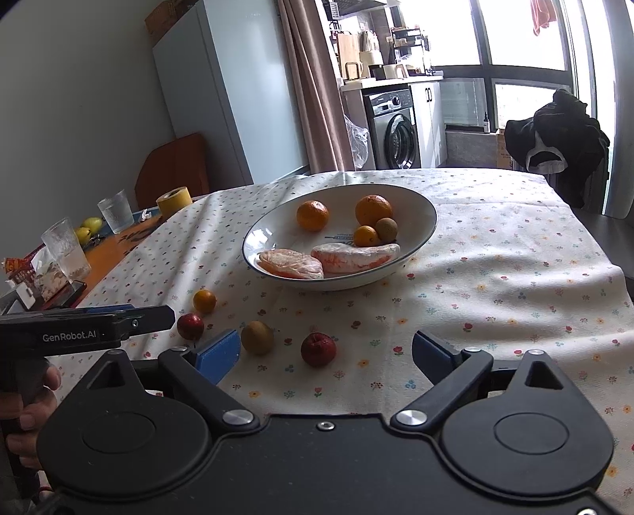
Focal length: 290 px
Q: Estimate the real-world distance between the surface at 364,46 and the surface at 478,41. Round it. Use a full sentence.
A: In the real scene, the surface at 364,46 and the surface at 478,41 are separated by 1.1 metres, point to point.
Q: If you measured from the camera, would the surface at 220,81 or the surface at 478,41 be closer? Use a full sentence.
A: Looking at the surface at 220,81 and the surface at 478,41, the camera sits closer to the surface at 220,81.
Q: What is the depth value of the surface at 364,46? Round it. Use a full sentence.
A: Relative to the camera, the surface at 364,46 sits at a depth of 2.1 metres.
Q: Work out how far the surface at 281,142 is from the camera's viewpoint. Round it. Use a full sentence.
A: The camera's distance to the surface at 281,142 comes out to 1.2 metres.
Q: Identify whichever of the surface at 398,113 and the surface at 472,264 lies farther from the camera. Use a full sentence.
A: Comparing the surface at 398,113 with the surface at 472,264, the object at greater depth is the surface at 398,113.
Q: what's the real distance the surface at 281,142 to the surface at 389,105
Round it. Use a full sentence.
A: From the surface at 281,142 to the surface at 389,105 it is 0.9 metres.
